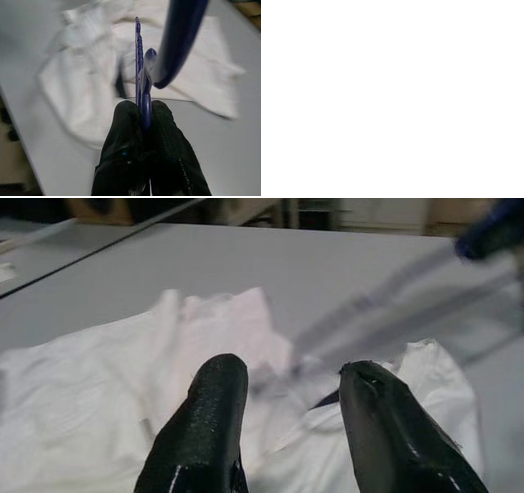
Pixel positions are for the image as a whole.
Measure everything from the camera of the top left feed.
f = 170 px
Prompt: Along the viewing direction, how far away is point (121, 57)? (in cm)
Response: It's 26.2 centimeters away.

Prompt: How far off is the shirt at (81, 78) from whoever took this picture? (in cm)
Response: The depth is 22.5 centimeters.

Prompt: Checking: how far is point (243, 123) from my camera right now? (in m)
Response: About 0.278 meters.

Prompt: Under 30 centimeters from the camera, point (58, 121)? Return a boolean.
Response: true

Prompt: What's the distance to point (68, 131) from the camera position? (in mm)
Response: Roughly 189 millimeters.

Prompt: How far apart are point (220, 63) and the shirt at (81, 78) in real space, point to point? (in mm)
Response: I'd say 269 millimeters.

